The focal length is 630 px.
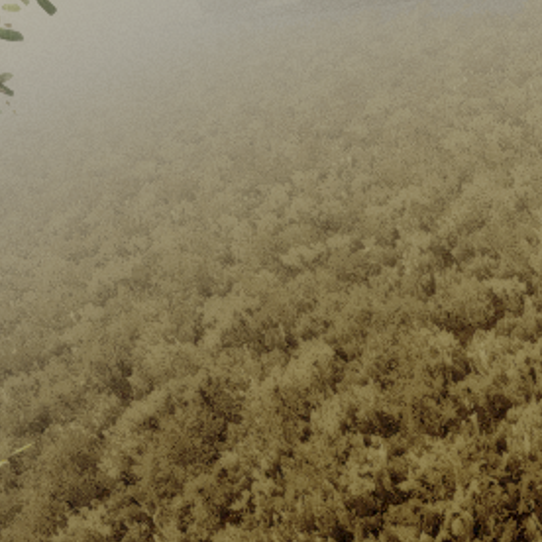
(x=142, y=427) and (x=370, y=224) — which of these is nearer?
(x=142, y=427)

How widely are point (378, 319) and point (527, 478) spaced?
288 centimetres

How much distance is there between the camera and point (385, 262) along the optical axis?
875cm

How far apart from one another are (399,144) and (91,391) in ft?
20.5

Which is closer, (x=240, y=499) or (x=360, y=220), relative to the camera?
(x=240, y=499)

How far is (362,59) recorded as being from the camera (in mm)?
18023

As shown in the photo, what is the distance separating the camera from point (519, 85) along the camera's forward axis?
11.9 metres

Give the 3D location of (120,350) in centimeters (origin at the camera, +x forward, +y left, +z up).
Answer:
(952, 200, -104)

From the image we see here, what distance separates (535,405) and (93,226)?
11939 millimetres

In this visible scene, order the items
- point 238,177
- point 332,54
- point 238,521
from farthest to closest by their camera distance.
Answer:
point 332,54 → point 238,177 → point 238,521

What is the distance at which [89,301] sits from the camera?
11.6m

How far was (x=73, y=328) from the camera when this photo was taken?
1034 centimetres

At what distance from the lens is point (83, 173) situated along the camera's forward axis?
66.3ft

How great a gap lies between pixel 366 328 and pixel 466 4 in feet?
52.6

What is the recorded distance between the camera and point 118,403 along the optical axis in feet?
28.1

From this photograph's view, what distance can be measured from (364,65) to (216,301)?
11161 millimetres

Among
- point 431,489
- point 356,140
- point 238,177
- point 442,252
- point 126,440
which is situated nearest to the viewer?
point 431,489

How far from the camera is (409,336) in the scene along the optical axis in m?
6.48

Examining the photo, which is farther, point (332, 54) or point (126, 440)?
point (332, 54)

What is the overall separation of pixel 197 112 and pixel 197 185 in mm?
7615
